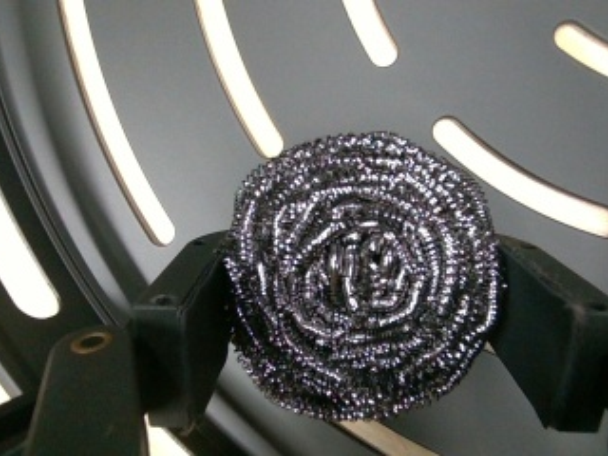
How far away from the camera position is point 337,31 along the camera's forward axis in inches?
4.56

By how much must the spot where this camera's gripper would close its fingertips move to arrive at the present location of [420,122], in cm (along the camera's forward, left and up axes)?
(0.2, -2.0, 3.6)

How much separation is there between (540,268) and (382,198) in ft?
0.108

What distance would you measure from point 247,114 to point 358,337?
2.84 inches

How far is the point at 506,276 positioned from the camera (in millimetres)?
82

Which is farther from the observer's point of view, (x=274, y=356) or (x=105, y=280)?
(x=105, y=280)

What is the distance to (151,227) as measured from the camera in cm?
12.3

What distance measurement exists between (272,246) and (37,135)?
0.305 ft

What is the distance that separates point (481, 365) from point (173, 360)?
8.7 cm

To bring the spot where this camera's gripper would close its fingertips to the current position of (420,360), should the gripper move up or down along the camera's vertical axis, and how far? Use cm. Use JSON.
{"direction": "down", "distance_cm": 1.9}

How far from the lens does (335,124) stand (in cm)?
11.7

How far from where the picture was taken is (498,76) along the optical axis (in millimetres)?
112

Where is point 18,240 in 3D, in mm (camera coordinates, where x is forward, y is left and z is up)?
(129, 88, -4)

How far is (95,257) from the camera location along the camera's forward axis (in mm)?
124

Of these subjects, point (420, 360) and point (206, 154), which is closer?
point (420, 360)

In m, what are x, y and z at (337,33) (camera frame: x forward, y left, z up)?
(0.116, -0.009, 0.055)

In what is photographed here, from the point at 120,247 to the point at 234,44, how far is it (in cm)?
6.8

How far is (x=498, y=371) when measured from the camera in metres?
0.115

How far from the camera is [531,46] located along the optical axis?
0.111 meters

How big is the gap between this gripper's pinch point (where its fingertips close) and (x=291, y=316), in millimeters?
37

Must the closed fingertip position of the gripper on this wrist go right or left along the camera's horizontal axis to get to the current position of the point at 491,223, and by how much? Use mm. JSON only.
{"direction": "right", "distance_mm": 23}

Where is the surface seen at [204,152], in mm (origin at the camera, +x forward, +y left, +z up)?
(121, 29, 22)

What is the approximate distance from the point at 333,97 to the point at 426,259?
6.0cm

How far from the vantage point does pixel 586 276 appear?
0.111m
